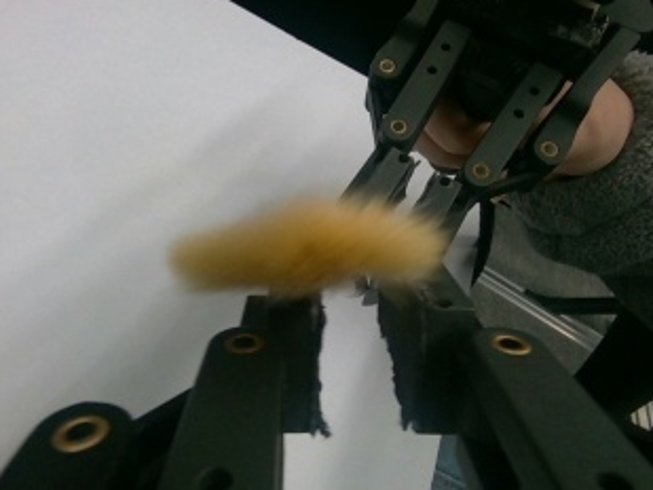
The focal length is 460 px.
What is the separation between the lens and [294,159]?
34.9 cm

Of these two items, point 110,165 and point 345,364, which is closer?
point 345,364

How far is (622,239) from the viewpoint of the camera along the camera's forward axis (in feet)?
0.837

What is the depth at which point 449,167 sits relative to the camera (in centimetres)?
22.3

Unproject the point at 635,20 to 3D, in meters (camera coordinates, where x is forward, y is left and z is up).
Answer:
(0.153, -0.101, 0.074)

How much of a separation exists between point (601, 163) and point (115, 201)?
0.861ft

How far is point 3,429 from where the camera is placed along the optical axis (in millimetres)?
169

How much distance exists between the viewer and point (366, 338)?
0.266 m

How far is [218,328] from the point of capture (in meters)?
0.232

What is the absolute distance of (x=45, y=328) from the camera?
0.198 metres

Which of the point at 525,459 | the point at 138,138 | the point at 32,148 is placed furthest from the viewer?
the point at 138,138

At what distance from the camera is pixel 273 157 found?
34.0 centimetres

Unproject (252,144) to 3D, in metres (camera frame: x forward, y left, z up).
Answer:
(0.339, 0.055, 0.075)

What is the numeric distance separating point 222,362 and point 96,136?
0.265 m

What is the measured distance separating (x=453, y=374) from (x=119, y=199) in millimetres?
234

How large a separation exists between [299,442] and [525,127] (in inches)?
6.41

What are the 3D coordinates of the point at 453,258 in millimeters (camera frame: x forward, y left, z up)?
(346, -94, -10)

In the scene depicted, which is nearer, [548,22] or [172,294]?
[548,22]

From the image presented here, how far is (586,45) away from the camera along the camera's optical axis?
0.492 feet

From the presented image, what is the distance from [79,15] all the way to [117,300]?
0.900 ft

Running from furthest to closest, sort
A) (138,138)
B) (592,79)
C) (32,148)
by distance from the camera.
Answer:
(138,138) > (32,148) > (592,79)

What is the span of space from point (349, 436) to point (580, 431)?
18.4 centimetres

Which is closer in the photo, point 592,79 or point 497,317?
point 592,79
